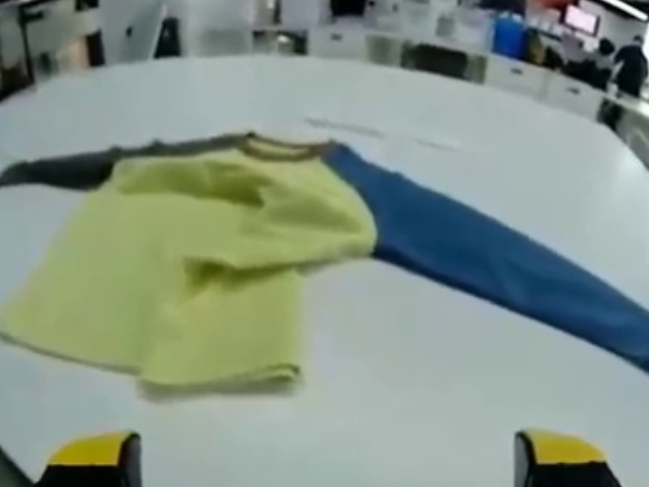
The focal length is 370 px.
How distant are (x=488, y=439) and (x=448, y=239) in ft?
0.63

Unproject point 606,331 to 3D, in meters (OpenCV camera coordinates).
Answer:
(0.242, 0.069, 0.242)

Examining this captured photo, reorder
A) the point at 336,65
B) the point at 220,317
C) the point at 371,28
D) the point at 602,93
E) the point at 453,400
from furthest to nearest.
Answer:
the point at 371,28 → the point at 602,93 → the point at 336,65 → the point at 220,317 → the point at 453,400

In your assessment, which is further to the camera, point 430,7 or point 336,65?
point 430,7

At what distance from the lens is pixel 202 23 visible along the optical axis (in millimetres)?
2472

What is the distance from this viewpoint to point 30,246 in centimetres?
31.1

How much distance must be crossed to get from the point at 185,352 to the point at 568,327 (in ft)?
0.95

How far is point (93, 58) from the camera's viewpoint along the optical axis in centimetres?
278.5

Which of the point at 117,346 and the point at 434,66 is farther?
the point at 434,66

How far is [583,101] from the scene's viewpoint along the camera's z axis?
1.80 m

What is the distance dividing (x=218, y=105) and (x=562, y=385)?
0.69m

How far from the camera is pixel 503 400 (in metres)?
0.20

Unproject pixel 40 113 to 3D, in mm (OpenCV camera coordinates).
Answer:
(-806, -394, 782)

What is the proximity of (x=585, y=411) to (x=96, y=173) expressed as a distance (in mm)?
583

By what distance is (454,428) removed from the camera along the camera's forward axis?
18.8cm

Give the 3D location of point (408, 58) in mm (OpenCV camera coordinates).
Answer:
(750, -1706, 3020)

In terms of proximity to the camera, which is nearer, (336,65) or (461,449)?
(461,449)

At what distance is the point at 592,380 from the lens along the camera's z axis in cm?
20.8

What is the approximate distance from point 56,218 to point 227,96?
1.512 feet

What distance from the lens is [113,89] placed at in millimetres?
874

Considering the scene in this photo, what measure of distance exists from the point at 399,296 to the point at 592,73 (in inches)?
103.13

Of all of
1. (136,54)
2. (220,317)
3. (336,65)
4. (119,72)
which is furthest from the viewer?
(136,54)

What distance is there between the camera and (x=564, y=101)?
185.4cm
